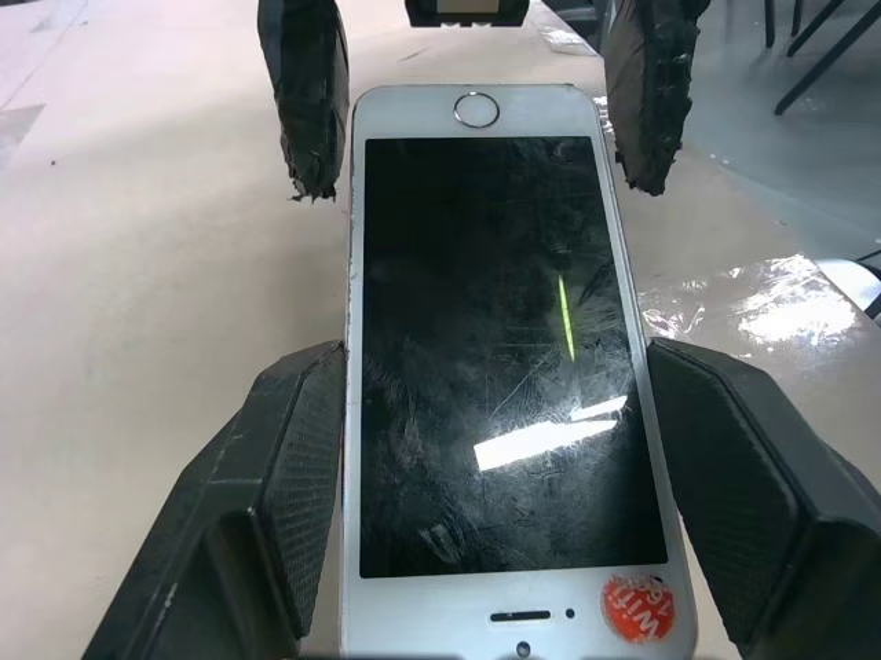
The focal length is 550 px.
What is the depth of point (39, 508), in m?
0.139
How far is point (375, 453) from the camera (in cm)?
9.5
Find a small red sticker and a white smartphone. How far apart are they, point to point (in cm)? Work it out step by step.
Small red sticker: pixel (638, 604), depth: about 8.5 cm
White smartphone: pixel (512, 523), depth: about 9.0 cm
Difference across the image: about 2.2 cm
Depth difference = 9.0 - 8.5 = 0.5 cm
Distance = sqrt(difference across the image^2 + depth difference^2) = sqrt(2.2^2 + 0.5^2) = 2.3 cm
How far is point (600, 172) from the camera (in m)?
0.118
